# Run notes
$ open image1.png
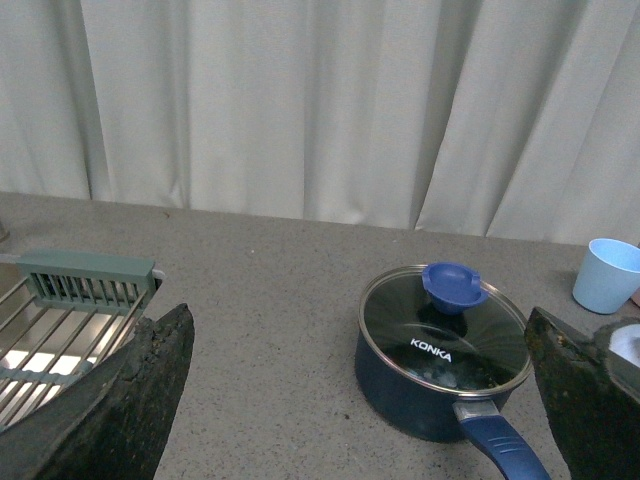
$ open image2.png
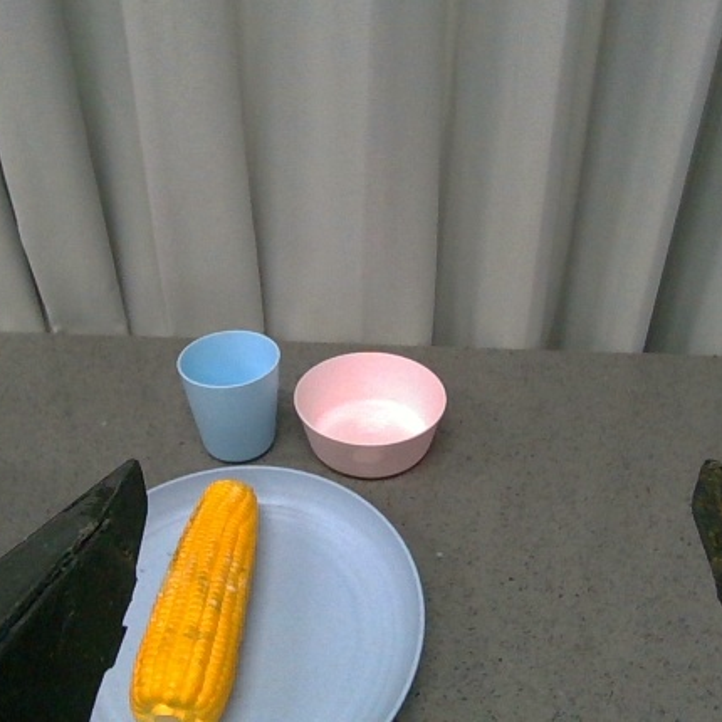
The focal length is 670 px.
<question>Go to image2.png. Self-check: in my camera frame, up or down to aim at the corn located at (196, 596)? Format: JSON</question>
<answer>{"result": "down"}</answer>
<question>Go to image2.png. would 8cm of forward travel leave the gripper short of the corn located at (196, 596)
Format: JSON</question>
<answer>{"result": true}</answer>
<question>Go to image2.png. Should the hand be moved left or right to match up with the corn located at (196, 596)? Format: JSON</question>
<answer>{"result": "left"}</answer>
